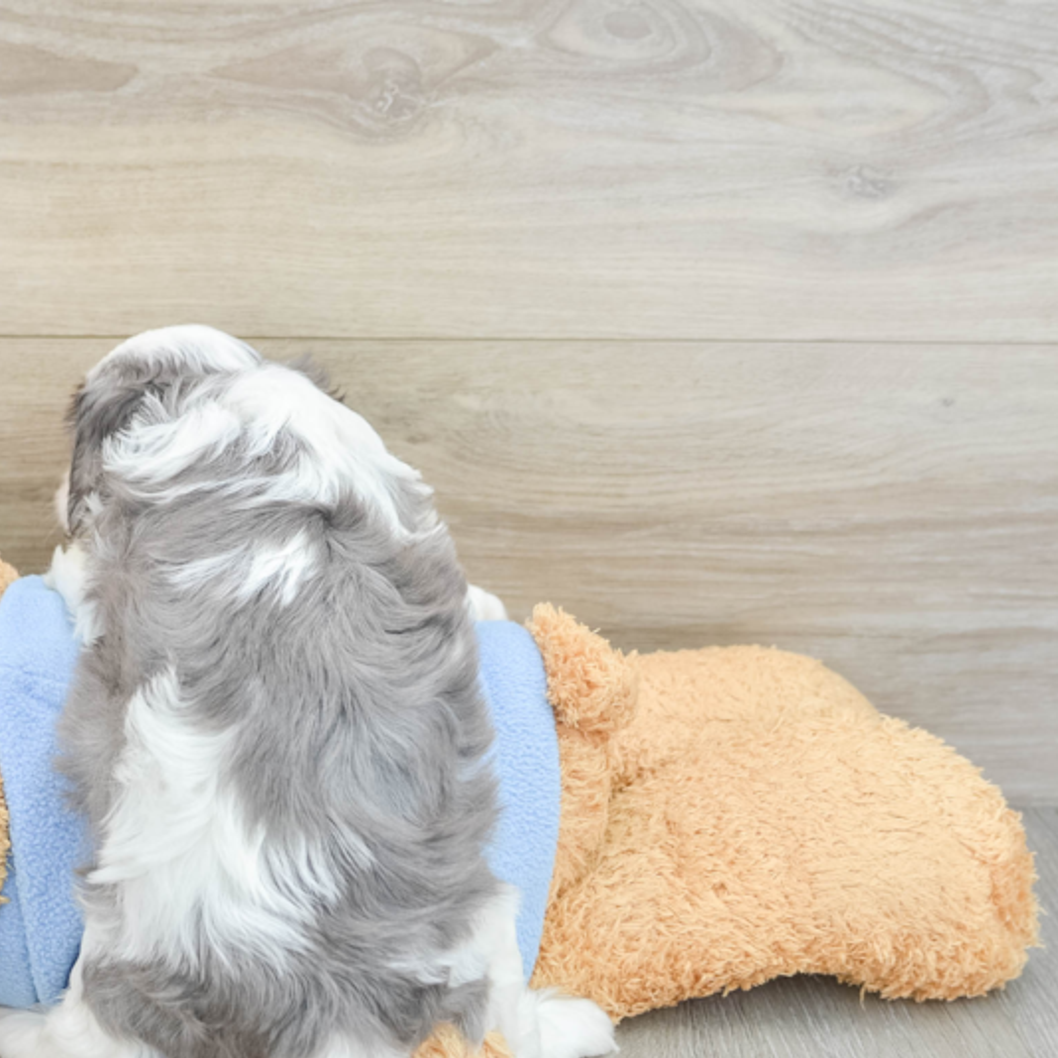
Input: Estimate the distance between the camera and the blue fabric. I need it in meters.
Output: It's roughly 0.607 meters from the lens.
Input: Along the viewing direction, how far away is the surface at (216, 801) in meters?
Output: Its depth is about 0.547 meters.
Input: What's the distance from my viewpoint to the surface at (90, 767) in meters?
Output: It's 0.581 meters away.
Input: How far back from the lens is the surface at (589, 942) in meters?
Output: It's about 0.656 meters away.
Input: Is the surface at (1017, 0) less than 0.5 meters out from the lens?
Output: No.
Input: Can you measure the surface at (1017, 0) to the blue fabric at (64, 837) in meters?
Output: That's roughly 0.459 meters.
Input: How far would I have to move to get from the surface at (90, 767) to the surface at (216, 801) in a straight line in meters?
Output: ~0.055 meters
